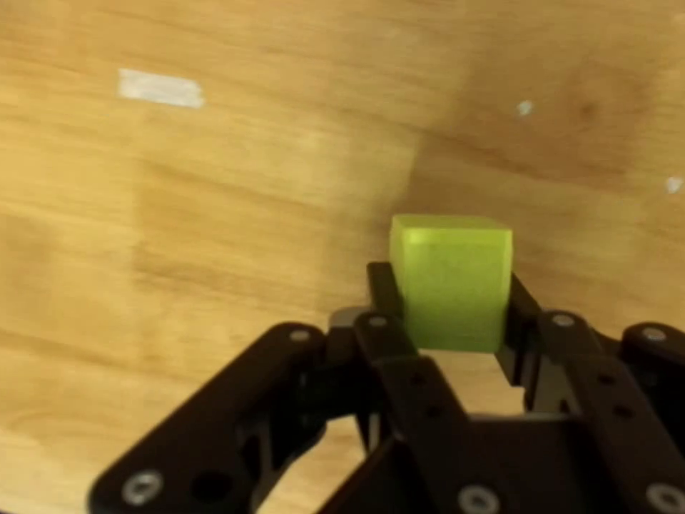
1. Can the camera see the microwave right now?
no
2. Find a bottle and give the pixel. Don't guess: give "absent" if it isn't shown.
absent
3. Work out which of the yellow block and the surface at x=140, y=116 is closer to the camera. Don't guess: give "absent" if it isn't shown.
the yellow block
